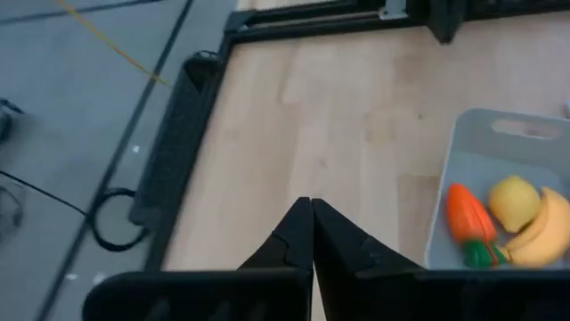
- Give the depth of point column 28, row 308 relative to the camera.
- Around 141.4 cm
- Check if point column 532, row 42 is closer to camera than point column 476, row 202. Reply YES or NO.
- NO
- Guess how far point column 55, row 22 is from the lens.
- Around 276.9 cm
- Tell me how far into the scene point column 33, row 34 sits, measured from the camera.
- Around 276.0 cm
